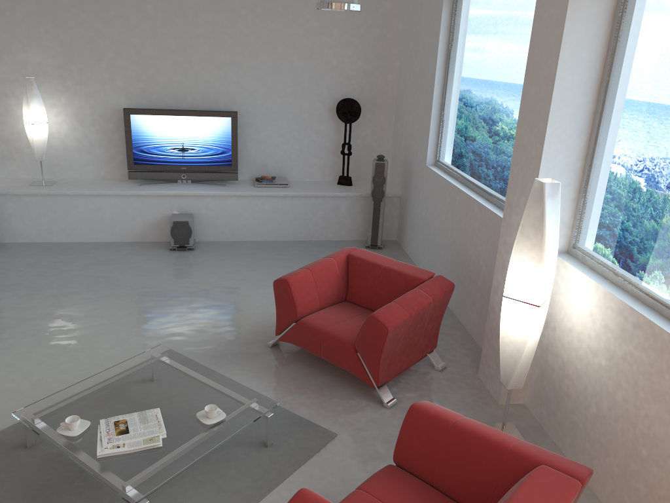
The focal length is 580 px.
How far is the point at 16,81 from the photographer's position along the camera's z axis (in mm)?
6900

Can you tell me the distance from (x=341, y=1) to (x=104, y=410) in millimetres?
3517

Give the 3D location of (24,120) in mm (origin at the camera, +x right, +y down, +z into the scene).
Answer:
(-3622, -1530, 6769)

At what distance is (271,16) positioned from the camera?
7.10 m

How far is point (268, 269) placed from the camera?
6552 mm

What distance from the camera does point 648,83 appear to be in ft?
10.4

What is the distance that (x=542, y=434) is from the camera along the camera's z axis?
3.99m

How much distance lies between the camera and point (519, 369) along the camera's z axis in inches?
144

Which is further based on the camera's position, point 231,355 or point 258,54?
point 258,54

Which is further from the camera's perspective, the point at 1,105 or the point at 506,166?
the point at 1,105

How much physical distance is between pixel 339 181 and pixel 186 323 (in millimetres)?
3272

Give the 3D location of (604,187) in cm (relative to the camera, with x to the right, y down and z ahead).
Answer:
(166, -39, 357)

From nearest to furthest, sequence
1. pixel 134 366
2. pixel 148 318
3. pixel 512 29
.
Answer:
pixel 134 366 → pixel 512 29 → pixel 148 318

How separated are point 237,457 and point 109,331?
80.8 inches

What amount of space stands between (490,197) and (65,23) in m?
5.28

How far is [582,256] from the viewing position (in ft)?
12.3

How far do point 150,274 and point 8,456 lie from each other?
293 cm

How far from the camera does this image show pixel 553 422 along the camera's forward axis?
12.9 feet

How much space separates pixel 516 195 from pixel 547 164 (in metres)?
0.37

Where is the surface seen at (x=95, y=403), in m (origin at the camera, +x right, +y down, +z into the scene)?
(-1.48, 0.94, 3.59)

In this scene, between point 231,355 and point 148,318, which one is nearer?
point 231,355

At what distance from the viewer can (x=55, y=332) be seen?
4.98 meters

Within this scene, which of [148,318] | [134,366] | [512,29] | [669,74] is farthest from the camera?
[148,318]
